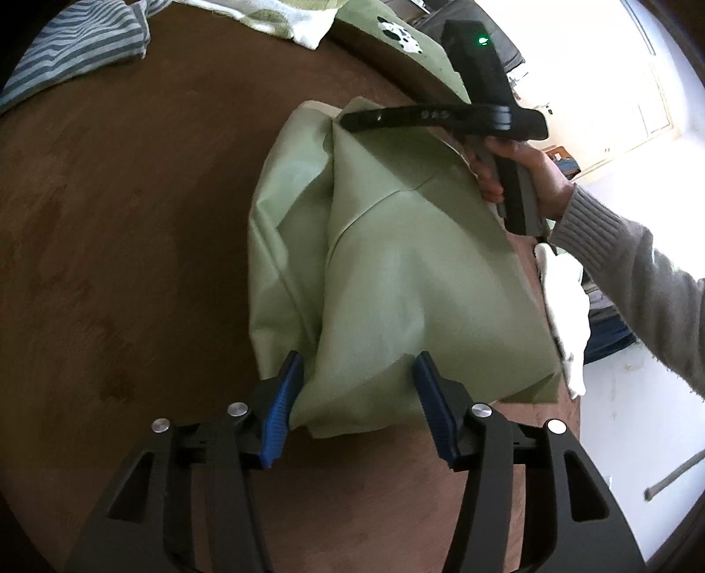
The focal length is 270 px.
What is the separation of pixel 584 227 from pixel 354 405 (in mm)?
285

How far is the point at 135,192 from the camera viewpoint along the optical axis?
0.122 m

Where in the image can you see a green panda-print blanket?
[396,39]

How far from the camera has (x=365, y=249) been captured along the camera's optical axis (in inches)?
5.35

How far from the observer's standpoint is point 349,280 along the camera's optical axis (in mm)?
128

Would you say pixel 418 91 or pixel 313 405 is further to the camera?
pixel 418 91

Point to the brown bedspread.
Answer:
[131, 220]

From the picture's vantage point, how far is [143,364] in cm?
10.3

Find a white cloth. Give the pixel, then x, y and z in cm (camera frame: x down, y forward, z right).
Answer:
(568, 300), at (1.7, 66.0, 66.8)

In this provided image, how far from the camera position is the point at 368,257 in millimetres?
134

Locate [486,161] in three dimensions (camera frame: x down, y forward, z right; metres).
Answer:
(-0.131, 0.223, 0.130)

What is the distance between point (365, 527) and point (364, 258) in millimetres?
177

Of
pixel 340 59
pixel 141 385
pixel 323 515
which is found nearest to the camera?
pixel 141 385

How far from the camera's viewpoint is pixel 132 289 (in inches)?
4.31

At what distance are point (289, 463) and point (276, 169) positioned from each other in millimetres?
173

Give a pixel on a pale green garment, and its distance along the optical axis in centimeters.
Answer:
[396,273], 13.4 centimeters

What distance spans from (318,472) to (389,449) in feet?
0.192

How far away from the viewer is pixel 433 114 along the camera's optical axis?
0.569ft

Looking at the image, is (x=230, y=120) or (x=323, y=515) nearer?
(x=323, y=515)

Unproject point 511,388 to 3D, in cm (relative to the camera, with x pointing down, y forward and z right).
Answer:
(5.4, 13.4, 9.1)

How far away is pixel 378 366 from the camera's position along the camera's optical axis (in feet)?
0.383
